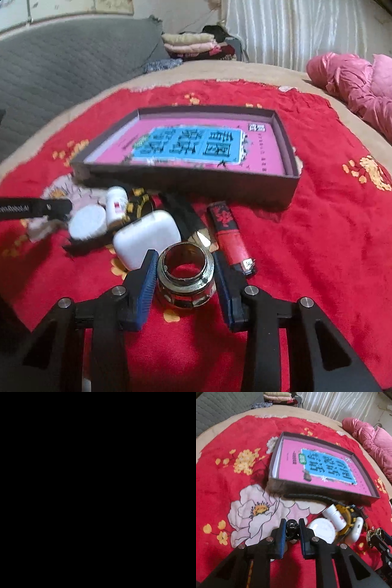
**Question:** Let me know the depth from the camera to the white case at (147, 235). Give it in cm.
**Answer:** 14.6 centimetres

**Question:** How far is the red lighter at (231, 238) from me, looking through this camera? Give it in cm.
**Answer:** 15.8 centimetres

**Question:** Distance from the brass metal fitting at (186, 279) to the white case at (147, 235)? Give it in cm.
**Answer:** 5.9 centimetres

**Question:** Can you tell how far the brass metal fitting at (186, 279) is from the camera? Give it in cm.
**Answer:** 10.1 centimetres

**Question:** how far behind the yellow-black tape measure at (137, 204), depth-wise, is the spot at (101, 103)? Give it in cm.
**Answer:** 39.3 centimetres

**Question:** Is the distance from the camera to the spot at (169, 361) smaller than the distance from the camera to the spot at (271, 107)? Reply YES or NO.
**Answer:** YES

